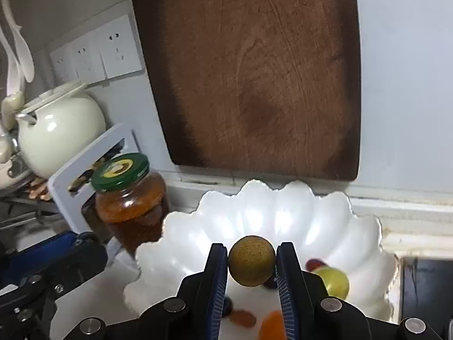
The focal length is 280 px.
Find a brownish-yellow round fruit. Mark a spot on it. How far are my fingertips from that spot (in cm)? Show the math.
Where the fingertips would meet: at (253, 252), depth ~ 12.9 cm
Brownish-yellow round fruit: at (252, 261), depth ~ 11.8 cm
Forward = object depth - fingertip depth = 11.8 - 12.9 = -1.1 cm
Right of the fingertips ~ 0.0 cm
Down from the fingertips ~ 0.1 cm
Distance = sqrt(forward**2 + right**2 + down**2) = sqrt((-1.1)**2 + 0.0**2 + 0.1**2) = 1.1 cm
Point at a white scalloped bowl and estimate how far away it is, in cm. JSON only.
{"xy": [293, 213], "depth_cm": 37.8}
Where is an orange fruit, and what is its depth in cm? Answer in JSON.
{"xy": [273, 332], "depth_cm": 22.9}
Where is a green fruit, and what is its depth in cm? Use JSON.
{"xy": [334, 281], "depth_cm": 25.6}
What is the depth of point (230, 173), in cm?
43.3
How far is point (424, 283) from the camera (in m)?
0.27
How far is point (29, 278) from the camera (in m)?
0.09
